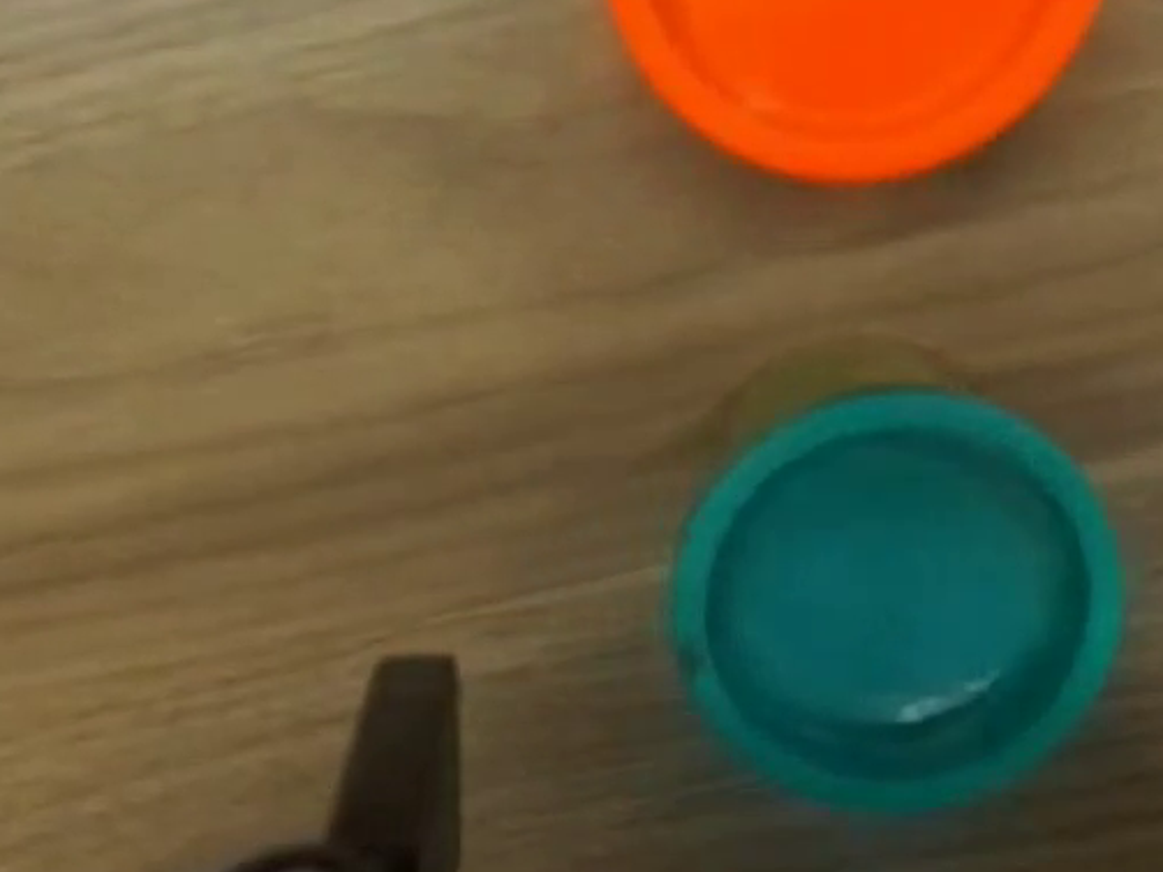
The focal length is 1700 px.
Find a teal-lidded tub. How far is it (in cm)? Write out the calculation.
Position in the image: (898, 595)
Endpoints: (673, 649), (1117, 556)
Apparent size = √((1117 − 673)² + (649 − 556)²) = 454 px
Physical size ≈ 5.6 cm
Depth = focal length × physical size / apparent size = 1700 × 5.6 / 454 = 21.0 cm
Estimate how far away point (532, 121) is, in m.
0.227
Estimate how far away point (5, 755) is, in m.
0.260
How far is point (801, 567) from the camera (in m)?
0.218
